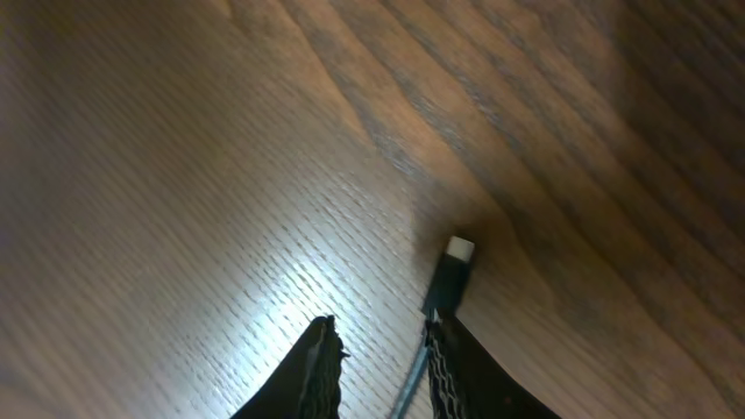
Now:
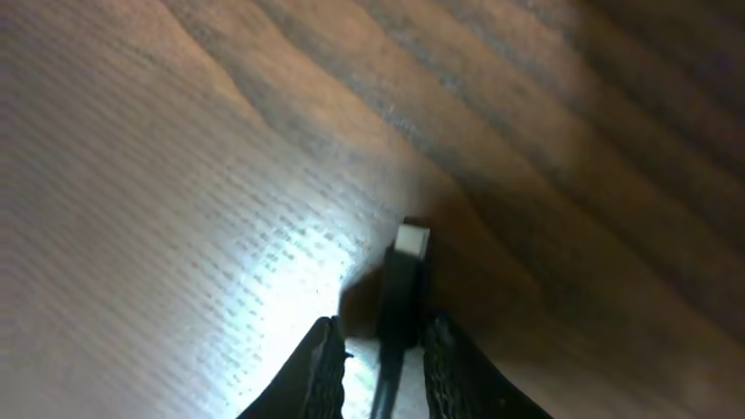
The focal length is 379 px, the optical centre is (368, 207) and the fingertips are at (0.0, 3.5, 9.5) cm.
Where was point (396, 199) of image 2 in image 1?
[453, 216]
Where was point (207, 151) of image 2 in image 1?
[317, 155]
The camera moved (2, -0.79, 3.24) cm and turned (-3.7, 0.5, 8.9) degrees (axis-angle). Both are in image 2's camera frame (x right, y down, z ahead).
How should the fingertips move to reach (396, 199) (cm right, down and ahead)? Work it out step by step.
Match in image 1: (453, 216)
Lens distortion: small
Corrected for the turn = (453, 216) rotated by (3.7, -0.5, -8.9) degrees = (448, 179)
Shift in x = 448 - 396 = 52 px
Pixels from centre = 448 - 368 = 80 px
Depth = (focal length * move right - pixels from centre * move ahead) / shift = (379 * 2 - 80 * 3.24) / 52 = (758 - 259.2) / 52 = 498.8 / 52 = 9.6 cm
Right of the camera = (x - centre x) * depth / focal length = (396 - 368) * 9.6 / 379 = 0.7 cm
Down from the camera = (y - centre y) * depth / focal length = (199 - 207) * 9.6 / 379 = -0.2 cm
Offset = (right, down, depth) - fingertips = (0.7, -0.2, 9.6) - (0.0, 3.5, 9.5) = (0.7, -3.7, 0.1) cm
Between the fingers? no
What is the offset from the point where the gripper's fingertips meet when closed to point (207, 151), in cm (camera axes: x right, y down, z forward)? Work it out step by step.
Match in image 1: (317, 155)
Lens distortion: small
Corrected for the turn = (317, 155) rotated by (3.7, -0.5, -8.9) degrees = (304, 139)
Shift in x = 304 - 207 = 97 px
Pixels from centre = 304 - 368 = -64 px
Depth = (focal length * move right - pixels from centre * move ahead) / shift = (379 * 2 - (-64) * 3.24) / 97 = (758 - (-207.36)) / 97 = 965.36 / 97 = 10.0 cm
Right of the camera = (x - centre x) * depth / focal length = (207 - 368) * 10.0 / 379 = -4.2 cm
Down from the camera = (y - centre y) * depth / focal length = (151 - 207) * 10.0 / 379 = -1.5 cm
Offset = (right, down, depth) - fingertips = (-4.2, -1.5, 10.0) - (0.0, 3.5, 9.5) = (-4.2, -5.0, 0.5) cm
Between the fingers? no
